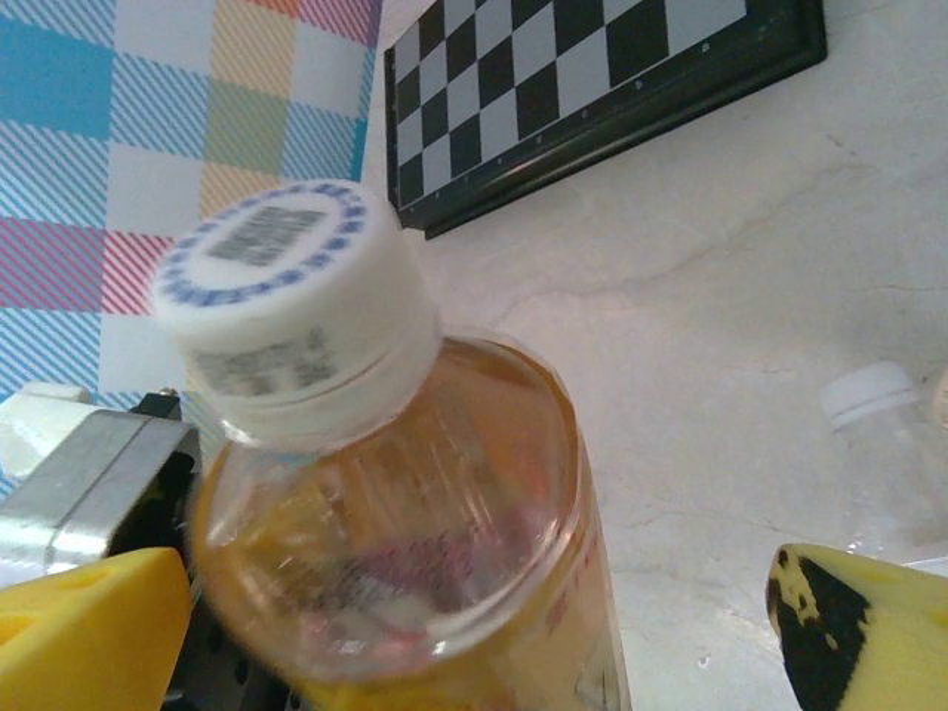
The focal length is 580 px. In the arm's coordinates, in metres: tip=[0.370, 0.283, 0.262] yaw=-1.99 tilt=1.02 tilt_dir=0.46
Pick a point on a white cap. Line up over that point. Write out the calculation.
White cap: pixel (877, 388)
Spot straight below the gripper: (930, 476)
Offset right in the picture: about -0.002 m
Offset up in the picture: about 0.035 m
Picture right, in the arm's axes = (cos(yaw), sin(yaw)) = (cos(-1.99), sin(-1.99)) = (-0.407, -0.913)
Picture up, in the arm's axes = (-sin(yaw), cos(yaw)) = (0.913, -0.407)
Move = offset right * picture right + offset up * picture up = -0.002 * (-0.407, -0.913) + 0.035 * (0.913, -0.407) = (0.033, -0.012) m
Target = tip + move = (0.370, 0.283) + (0.033, -0.012) = (0.403, 0.271) m
Distance to move = sqrt(0.033^2 + (-0.012)^2) = 0.035 m
Lined up before the move (within 0.02 m)? 0.035 >= 0.02, so no
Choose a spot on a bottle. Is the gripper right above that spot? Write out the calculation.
Bottle: pixel (896, 448)
Spot straight below the gripper: (930, 476)
Offset right in the picture: about -0.011 m
Offset up in the picture: about 0.012 m
Picture right, in the arm's axes = (cos(yaw), sin(yaw)) = (cos(-1.99), sin(-1.99)) = (-0.407, -0.913)
Picture up, in the arm's axes = (-sin(yaw), cos(yaw)) = (0.913, -0.407)
Move = offset right * picture right + offset up * picture up = -0.011 * (-0.407, -0.913) + 0.012 * (0.913, -0.407) = (0.015, 0.005) m
Target = tip + move = (0.370, 0.283) + (0.015, 0.005) = (0.385, 0.288) m
Distance to move = sqrt(0.015^2 + 0.005^2) = 0.016 m
Lined up (within 0.02 m)? 0.016 < 0.02, so yes
